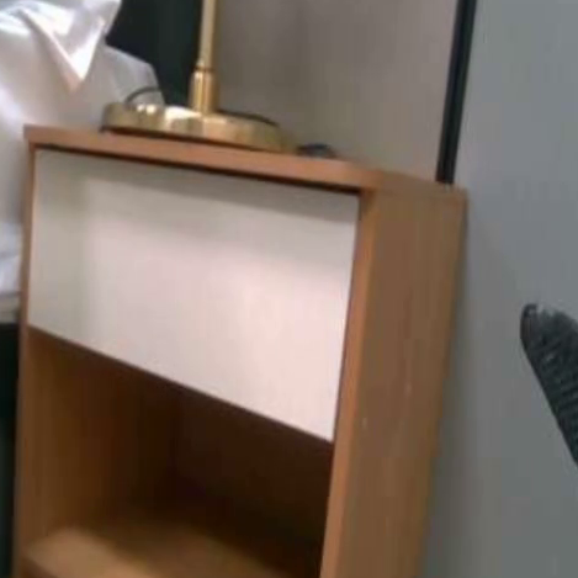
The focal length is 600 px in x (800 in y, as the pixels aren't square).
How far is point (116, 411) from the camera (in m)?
0.87
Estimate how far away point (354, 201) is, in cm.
45.0
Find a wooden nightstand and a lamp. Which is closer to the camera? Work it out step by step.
Wooden nightstand: pixel (236, 313), depth ≈ 52.7 cm
Lamp: pixel (200, 122), depth ≈ 62.2 cm
Compare the depths: 52.7 < 62.2
Closer to the camera: wooden nightstand
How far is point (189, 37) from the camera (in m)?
0.87
